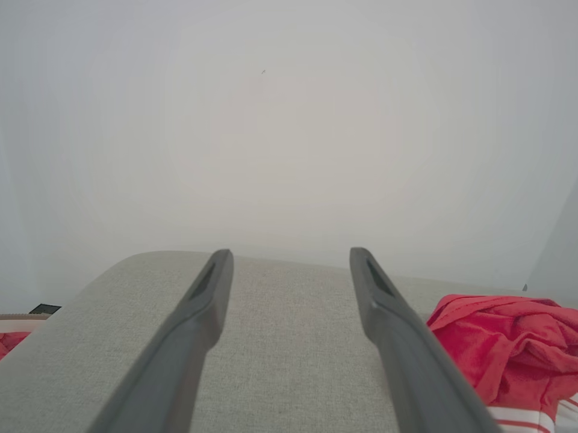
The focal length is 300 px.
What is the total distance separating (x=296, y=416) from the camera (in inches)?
10.76

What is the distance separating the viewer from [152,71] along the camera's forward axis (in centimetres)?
56.2

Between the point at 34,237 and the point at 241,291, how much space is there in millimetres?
643

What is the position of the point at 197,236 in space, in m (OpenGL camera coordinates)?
(-0.221, -0.047, -0.720)

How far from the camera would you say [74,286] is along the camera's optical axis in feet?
2.60

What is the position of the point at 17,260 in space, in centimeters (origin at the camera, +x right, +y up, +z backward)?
(-68.7, -11.3, -73.8)

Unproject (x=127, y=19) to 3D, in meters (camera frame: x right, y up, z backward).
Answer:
(-0.297, 0.364, -0.526)

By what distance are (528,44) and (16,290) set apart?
1.31m

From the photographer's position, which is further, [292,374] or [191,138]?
[191,138]

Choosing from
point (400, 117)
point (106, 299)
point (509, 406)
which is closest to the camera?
point (509, 406)

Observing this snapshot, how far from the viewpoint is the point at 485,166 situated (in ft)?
2.13

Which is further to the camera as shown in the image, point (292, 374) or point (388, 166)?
point (388, 166)

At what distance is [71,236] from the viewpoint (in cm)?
73.0

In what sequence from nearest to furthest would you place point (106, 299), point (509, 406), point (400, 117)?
point (509, 406) < point (106, 299) < point (400, 117)

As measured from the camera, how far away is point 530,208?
2.280 feet

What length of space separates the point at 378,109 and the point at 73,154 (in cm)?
66.3

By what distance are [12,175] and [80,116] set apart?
244 millimetres

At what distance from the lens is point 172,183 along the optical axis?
0.66m

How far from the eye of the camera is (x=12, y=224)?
70.5cm

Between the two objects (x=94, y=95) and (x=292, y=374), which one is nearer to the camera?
(x=292, y=374)

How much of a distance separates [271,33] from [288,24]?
1.41 inches

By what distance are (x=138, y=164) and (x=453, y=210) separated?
73.2cm

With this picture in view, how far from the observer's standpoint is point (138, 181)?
0.66 meters
